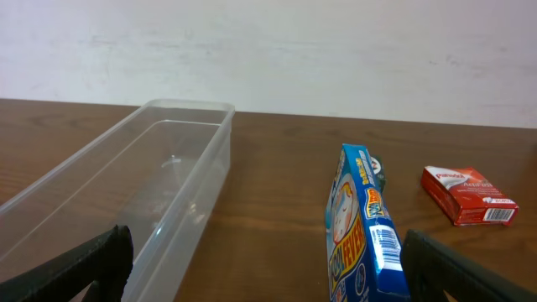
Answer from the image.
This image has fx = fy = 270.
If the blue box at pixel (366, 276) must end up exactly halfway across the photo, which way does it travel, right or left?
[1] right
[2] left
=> [2]
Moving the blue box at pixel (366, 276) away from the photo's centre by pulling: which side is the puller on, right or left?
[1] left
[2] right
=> [2]
